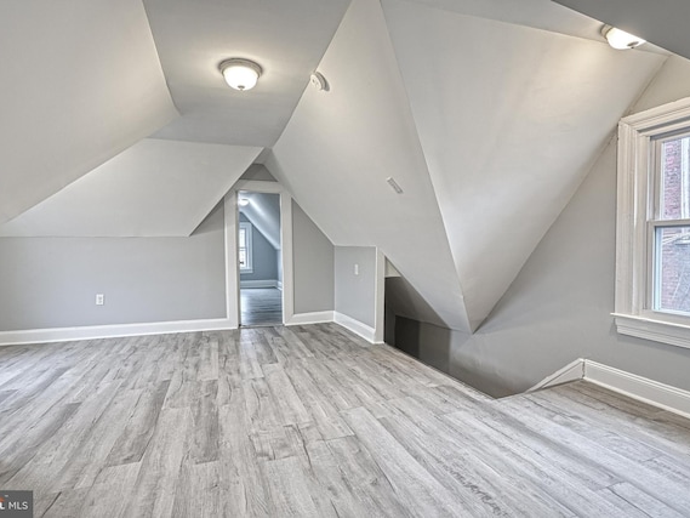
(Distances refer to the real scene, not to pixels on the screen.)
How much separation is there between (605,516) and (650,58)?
2.48m

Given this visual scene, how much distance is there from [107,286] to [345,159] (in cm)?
337

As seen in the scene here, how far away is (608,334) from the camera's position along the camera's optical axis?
2.60 meters

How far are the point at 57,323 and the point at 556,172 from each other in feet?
17.3

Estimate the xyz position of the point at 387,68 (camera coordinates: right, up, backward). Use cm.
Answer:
(21, 97, -183)

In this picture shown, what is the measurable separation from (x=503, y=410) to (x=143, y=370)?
2.97 metres

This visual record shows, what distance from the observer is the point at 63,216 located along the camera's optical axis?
152 inches

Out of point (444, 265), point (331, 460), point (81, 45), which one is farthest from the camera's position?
point (444, 265)

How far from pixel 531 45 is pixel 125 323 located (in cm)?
481

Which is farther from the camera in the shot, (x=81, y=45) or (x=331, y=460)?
(x=331, y=460)

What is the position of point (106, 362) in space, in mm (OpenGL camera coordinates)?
(-2313, -997, -3416)

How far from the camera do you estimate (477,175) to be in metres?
2.34

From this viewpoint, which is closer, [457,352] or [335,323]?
[457,352]

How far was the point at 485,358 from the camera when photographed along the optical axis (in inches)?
147

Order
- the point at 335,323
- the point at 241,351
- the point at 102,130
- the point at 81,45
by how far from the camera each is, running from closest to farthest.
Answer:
the point at 81,45
the point at 102,130
the point at 241,351
the point at 335,323

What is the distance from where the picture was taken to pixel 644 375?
7.88 ft

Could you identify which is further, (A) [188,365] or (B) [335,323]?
(B) [335,323]

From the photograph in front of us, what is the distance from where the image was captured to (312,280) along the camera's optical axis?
5.13m

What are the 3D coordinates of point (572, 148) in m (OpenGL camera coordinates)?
(1.54, 0.75, -2.47)

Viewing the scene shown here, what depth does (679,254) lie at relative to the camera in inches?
91.1

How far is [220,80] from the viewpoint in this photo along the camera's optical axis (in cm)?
239

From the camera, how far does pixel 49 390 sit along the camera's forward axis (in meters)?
2.76

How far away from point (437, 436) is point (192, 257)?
12.2 ft
